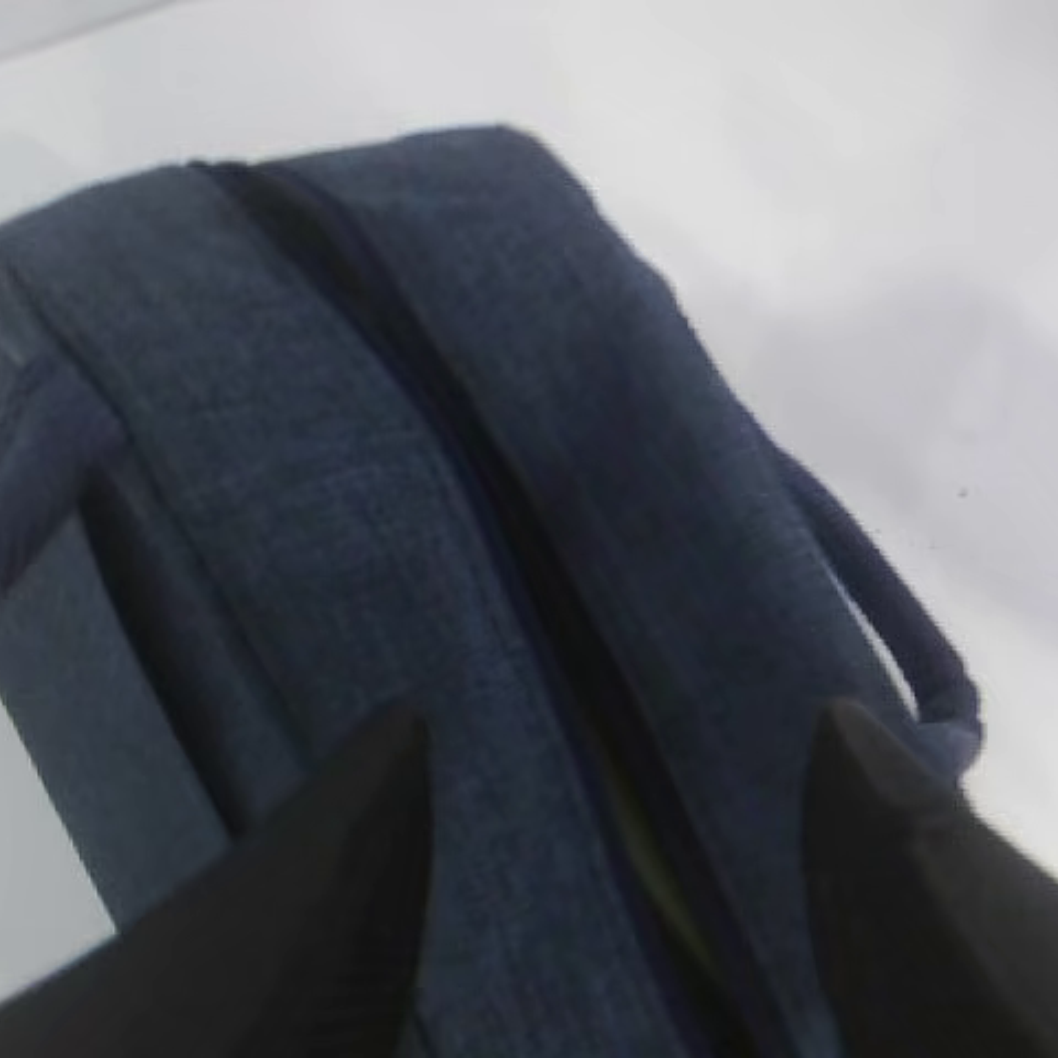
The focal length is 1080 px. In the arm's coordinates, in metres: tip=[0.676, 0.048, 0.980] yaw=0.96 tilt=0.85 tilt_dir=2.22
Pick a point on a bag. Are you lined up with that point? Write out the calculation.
Bag: at (362, 435)
Spot straight below the gripper: (349, 919)
Gap right in the picture ≈ -0.030 m
Gap up in the picture ≈ 0.057 m
Picture right, in the arm's axes = (cos(yaw), sin(yaw)) = (cos(0.96), sin(0.96)) = (0.574, 0.819)
Picture up, in the arm's axes = (-sin(yaw), cos(yaw)) = (-0.819, 0.574)
Move = gap right × picture right + gap up × picture up = -0.030 × (0.574, 0.819) + 0.057 × (-0.819, 0.574) = (-0.064, 0.008) m
Target = tip + move = (0.676, 0.048) + (-0.064, 0.008) = (0.612, 0.056) m
Length of the move = √((-0.064)² + 0.008²) = 0.064 m
Lined up (within 0.02 m)? 0.064 ≥ 0.02, so no
